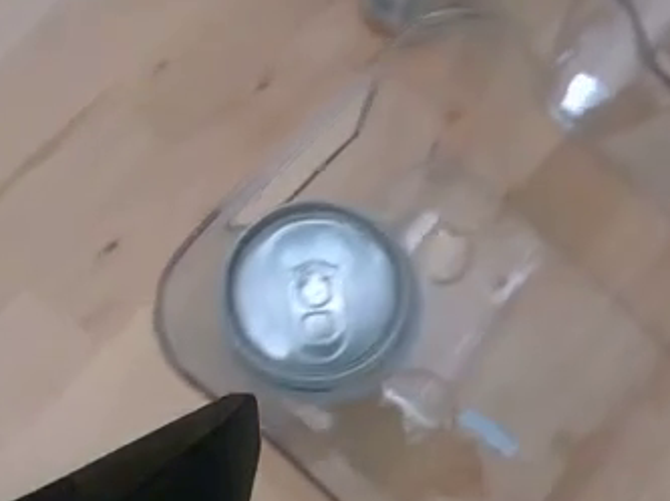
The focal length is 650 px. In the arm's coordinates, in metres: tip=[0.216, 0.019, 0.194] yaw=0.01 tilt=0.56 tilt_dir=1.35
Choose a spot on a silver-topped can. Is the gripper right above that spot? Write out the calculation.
Silver-topped can: at (316, 322)
Spot straight below the gripper: (389, 439)
Error right in the picture ≈ -0.033 m
Error up in the picture ≈ 0.032 m
Picture right, in the arm's axes = (cos(yaw), sin(yaw)) = (cos(0.01), sin(0.01)) = (1.000, 0.010)
Picture up, in the arm's axes = (-sin(yaw), cos(yaw)) = (-0.010, 1.000)
Move = error right * picture right + error up * picture up = -0.033 * (1.000, 0.010) + 0.032 * (-0.010, 1.000) = (-0.033, 0.032) m
Goal = tip + move = (0.216, 0.019) + (-0.033, 0.032) = (0.183, 0.051) m
Length of the move = sqrt((-0.033)^2 + 0.032^2) = 0.046 m
Lined up (within 0.02 m)? 0.046 >= 0.02, so no
